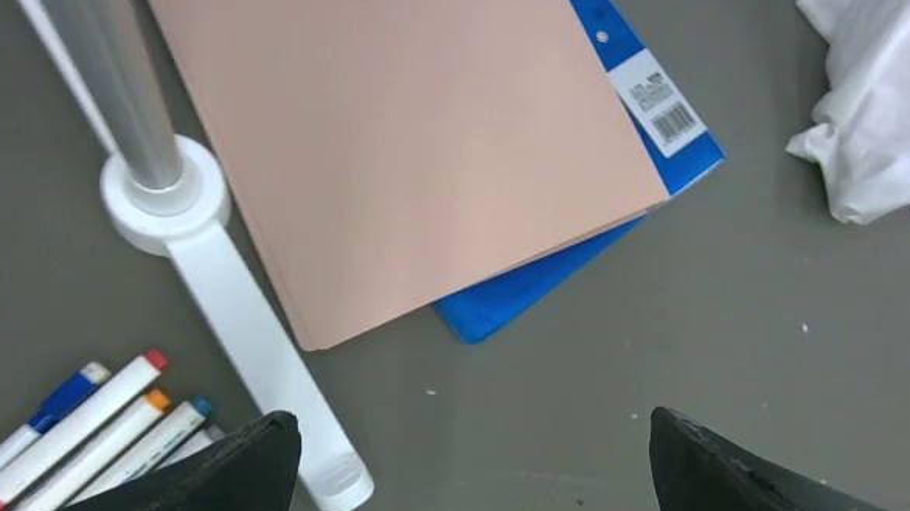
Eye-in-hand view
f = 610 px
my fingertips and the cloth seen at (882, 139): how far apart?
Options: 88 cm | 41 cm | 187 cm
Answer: 41 cm
